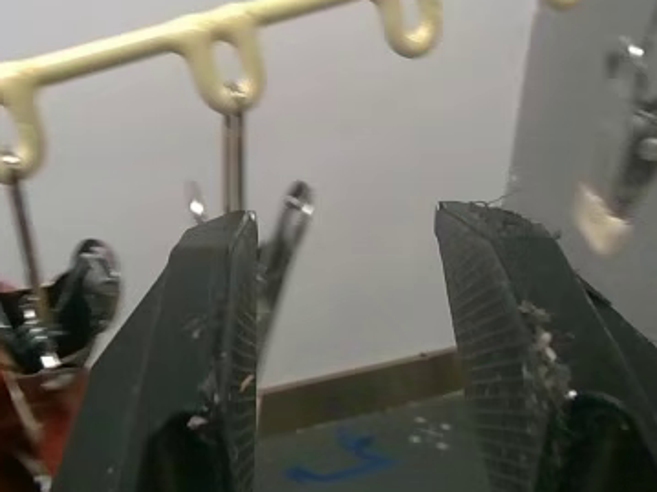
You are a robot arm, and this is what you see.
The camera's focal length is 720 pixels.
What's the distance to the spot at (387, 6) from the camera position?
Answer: 6.3 inches
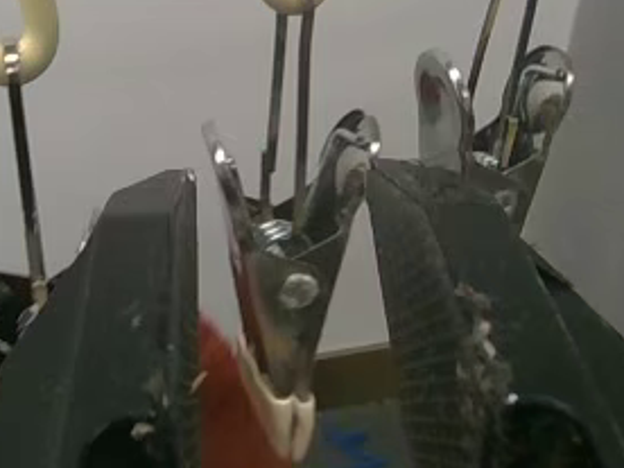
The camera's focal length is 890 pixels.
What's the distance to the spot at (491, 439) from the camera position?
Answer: 2.7 inches
